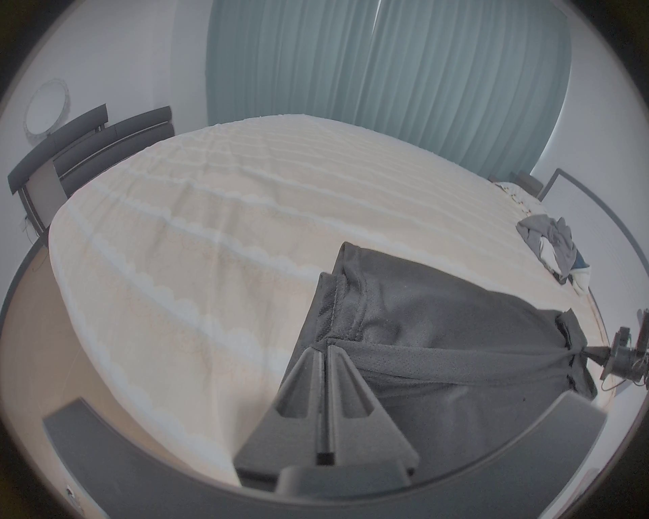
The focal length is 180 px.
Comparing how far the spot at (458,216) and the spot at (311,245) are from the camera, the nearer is the spot at (311,245).
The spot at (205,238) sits 157 millimeters from the camera.
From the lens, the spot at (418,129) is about 1084 millimeters away.
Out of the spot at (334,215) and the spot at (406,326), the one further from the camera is the spot at (334,215).
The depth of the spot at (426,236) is 221 millimeters.
